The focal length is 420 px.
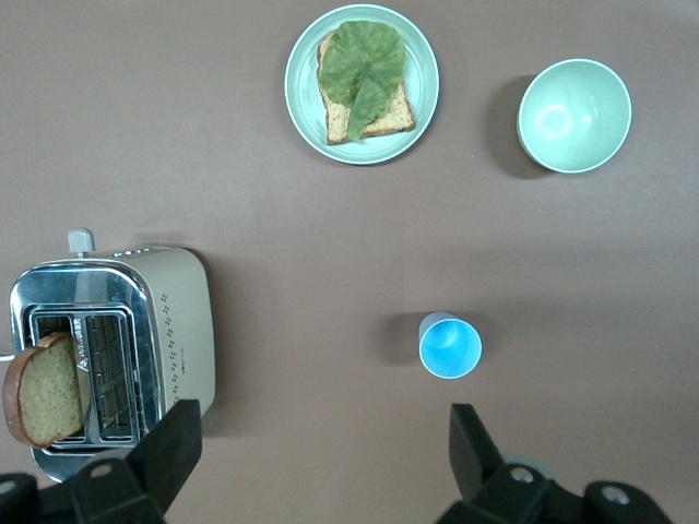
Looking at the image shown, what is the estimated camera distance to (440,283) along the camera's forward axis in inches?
23.62

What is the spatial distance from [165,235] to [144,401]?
0.25 metres

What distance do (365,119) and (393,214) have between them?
0.433ft

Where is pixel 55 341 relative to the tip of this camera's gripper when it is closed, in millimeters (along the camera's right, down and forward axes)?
(-300, 15, 272)

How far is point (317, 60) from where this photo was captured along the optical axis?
55.5cm

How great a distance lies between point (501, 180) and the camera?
0.58 metres

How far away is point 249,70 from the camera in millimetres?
570

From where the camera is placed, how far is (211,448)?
642mm

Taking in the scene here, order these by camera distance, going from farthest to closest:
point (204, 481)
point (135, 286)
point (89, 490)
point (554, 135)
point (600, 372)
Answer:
1. point (204, 481)
2. point (600, 372)
3. point (554, 135)
4. point (135, 286)
5. point (89, 490)

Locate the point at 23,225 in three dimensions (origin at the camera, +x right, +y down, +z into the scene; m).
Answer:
(-0.476, -0.060, 0.606)

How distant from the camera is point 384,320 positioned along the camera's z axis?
609 millimetres

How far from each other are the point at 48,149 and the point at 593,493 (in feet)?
2.38

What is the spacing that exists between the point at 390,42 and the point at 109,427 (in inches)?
22.47

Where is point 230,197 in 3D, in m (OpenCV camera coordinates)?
(-0.171, -0.098, 0.593)

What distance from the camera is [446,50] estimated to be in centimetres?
56.0

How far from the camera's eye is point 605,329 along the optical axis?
0.60 m

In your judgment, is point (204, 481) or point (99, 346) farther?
point (204, 481)

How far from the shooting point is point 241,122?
57.9cm

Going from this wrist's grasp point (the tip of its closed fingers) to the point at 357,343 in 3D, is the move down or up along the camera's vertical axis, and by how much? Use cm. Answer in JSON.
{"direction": "down", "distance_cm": 4.9}

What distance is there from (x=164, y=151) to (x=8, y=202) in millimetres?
242

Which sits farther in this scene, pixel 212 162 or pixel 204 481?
pixel 204 481

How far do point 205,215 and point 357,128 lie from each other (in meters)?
0.24

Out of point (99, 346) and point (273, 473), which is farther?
point (273, 473)

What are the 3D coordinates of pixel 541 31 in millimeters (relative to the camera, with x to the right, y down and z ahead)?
(248, -311, 553)

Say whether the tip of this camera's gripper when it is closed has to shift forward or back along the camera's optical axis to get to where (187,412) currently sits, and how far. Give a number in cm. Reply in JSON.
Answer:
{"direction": "back", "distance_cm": 2.5}

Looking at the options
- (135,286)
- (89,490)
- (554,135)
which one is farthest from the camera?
(554,135)

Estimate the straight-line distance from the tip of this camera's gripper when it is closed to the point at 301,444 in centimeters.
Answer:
52.1
